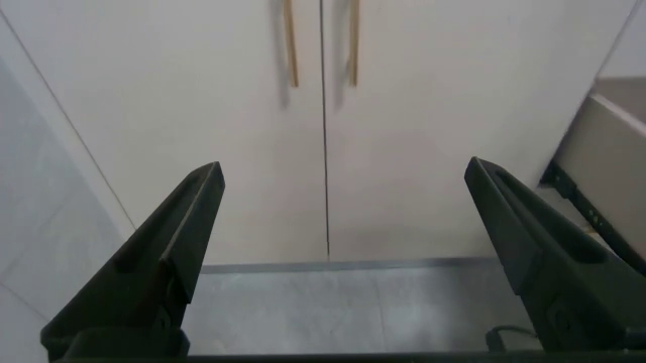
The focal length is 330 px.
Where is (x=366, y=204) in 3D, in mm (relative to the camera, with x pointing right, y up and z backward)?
(87, -33, -614)

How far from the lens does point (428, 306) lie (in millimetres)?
765

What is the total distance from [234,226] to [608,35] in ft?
2.155

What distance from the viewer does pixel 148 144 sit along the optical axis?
511mm

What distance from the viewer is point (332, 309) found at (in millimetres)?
764

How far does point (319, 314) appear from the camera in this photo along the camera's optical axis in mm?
756

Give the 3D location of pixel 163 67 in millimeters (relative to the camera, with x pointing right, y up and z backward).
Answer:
(-210, 160, -430)

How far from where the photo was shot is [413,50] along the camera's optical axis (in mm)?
426

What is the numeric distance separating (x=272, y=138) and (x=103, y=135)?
0.855ft

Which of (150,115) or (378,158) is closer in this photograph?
(150,115)

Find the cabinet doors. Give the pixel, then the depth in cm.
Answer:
[323,121], 49.5 cm

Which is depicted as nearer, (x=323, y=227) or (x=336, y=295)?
(x=323, y=227)

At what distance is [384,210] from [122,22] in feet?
1.634

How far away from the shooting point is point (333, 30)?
405mm

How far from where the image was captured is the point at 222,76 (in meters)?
0.440

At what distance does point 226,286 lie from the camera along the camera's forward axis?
80.7cm

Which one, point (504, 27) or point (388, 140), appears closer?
point (504, 27)

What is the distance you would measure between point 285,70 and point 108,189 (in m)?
0.389
